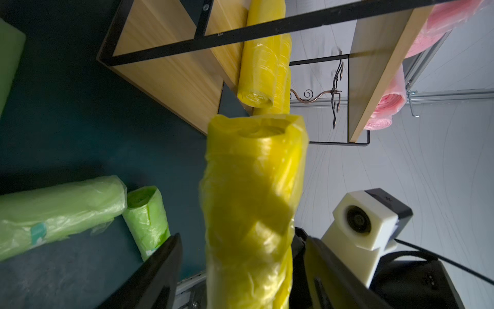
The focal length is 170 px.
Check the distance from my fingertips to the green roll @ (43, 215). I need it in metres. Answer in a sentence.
That's about 0.20 metres.
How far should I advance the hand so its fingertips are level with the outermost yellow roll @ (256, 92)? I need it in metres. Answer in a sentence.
That'd be 0.16 metres.
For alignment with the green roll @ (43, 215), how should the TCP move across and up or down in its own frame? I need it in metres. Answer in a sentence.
It's 0.19 metres to the left and 0.04 metres down in the gripper's frame.
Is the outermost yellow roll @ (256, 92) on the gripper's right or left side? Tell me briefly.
Right!
